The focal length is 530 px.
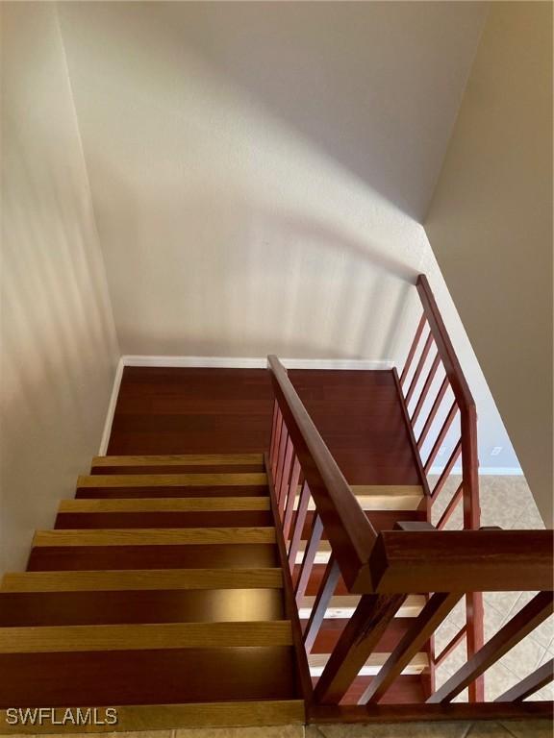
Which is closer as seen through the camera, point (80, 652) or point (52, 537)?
point (80, 652)

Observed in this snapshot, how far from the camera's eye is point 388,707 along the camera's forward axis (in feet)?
3.63

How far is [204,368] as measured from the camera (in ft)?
12.2

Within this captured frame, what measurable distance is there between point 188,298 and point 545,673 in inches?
105

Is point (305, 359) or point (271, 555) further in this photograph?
point (305, 359)

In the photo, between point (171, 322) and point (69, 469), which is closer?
point (69, 469)

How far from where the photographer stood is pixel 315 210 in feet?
9.29

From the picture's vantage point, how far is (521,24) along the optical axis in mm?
1939

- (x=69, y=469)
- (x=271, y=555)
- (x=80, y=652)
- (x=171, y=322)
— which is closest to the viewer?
(x=80, y=652)

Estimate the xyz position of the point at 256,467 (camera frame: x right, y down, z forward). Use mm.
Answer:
(-113, 540, 2900)

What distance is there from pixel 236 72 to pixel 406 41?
2.39ft

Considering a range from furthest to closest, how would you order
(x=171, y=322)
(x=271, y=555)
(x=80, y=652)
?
1. (x=171, y=322)
2. (x=271, y=555)
3. (x=80, y=652)

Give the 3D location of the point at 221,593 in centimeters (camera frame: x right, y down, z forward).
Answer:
(-18, 72, 170)

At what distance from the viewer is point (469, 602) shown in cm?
226

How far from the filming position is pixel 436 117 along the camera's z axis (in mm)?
2488

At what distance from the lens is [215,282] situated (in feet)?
10.4

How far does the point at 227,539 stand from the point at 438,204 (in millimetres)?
1945

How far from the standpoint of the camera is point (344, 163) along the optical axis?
2.63 m

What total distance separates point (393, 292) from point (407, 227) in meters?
0.49

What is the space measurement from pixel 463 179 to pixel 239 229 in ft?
3.81

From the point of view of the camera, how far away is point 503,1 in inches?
80.5

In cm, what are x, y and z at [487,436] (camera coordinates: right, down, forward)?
(172, 56, 434)

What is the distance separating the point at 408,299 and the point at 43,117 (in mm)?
2259
